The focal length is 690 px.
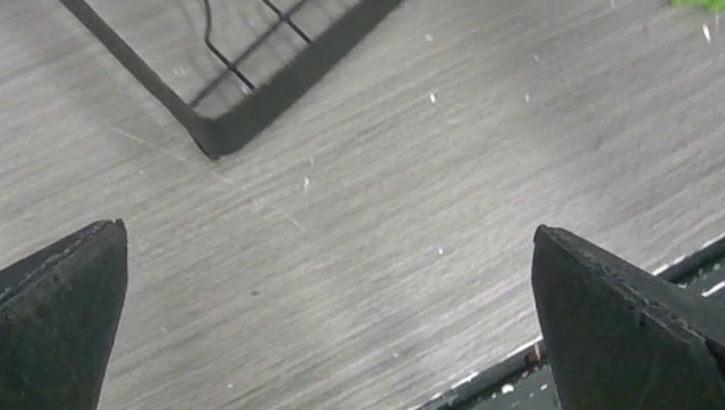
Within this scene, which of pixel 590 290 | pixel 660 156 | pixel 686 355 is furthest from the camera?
pixel 660 156

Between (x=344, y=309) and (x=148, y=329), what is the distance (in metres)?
0.089

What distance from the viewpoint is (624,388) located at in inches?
4.13

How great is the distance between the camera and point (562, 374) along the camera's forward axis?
0.133m

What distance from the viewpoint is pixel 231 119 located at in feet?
0.886

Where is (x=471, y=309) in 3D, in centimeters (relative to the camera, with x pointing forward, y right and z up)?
(33.0, 5.1, -4.9)

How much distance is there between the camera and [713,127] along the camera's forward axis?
36.3 cm

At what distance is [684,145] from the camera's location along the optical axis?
1.178 feet

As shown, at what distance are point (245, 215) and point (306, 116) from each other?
0.189 ft

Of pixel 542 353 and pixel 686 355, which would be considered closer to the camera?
pixel 686 355

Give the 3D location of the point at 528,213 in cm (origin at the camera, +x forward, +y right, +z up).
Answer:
(34.2, 8.1, -0.4)

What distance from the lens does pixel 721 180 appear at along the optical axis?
14.06 inches

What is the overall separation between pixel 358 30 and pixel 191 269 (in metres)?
0.134

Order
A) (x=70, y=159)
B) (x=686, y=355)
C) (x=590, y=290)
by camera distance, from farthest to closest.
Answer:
(x=70, y=159)
(x=590, y=290)
(x=686, y=355)

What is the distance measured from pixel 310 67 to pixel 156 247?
0.112 metres

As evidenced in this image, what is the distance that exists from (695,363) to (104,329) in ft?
0.344

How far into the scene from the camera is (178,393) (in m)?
0.308

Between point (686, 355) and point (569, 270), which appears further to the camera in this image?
point (569, 270)

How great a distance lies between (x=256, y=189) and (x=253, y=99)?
0.237 feet

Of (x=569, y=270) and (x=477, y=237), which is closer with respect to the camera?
(x=569, y=270)

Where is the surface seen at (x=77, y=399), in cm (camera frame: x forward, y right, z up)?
(12.3, -5.1, -3.5)

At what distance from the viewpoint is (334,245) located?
0.329 metres

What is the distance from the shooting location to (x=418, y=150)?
13.50 inches
